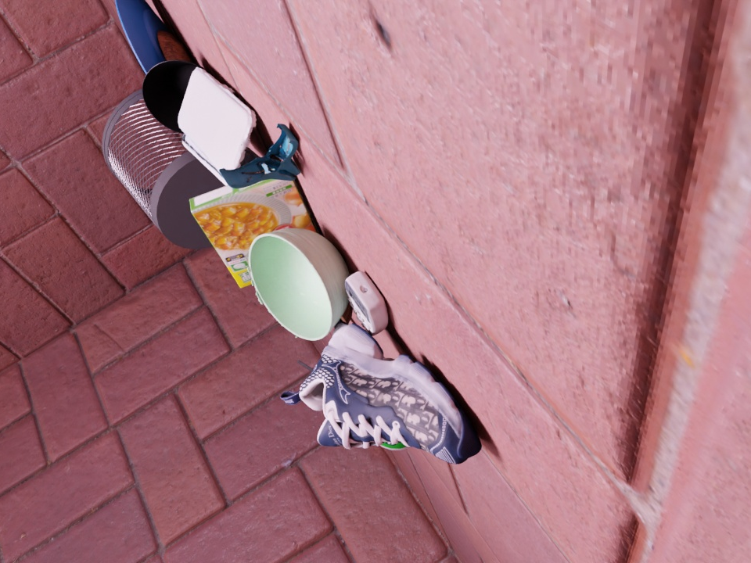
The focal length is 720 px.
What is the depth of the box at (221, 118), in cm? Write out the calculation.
Opposite edges: (195, 67), (225, 183)
True size parallel to the image plane ≈ 16.2 cm
Size in pixels = √((225 - 195)² + (183 - 67)²) = 120 px
Depth = focal length · true size / size in pixels = 720 · 16.2 / 120 = 97.2 cm
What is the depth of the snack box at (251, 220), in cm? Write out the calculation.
Opposite edges: (194, 197), (251, 285)
True size parallel to the image plane ≈ 13.8 cm
Size in pixels = √((251 - 194)² + (285 - 197)²) = 105 px
Depth = focal length · true size / size in pixels = 720 · 13.8 / 105 = 94.6 cm
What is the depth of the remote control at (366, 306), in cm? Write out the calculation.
Opposite edges: (352, 273), (382, 331)
True size parallel to the image plane ≈ 7.7 cm
Size in pixels = √((382 - 352)² + (331 - 273)²) = 65 px
Depth = focal length · true size / size in pixels = 720 · 7.7 / 65 = 85.3 cm
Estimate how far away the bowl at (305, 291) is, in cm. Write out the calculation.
Opposite edges: (303, 228), (303, 339)
True size parallel to the image plane ≈ 14.1 cm
Size in pixels = 339 - 228 = 111 px
Depth = focal length · true size / size in pixels = 720 · 14.1 / 111 = 91.5 cm
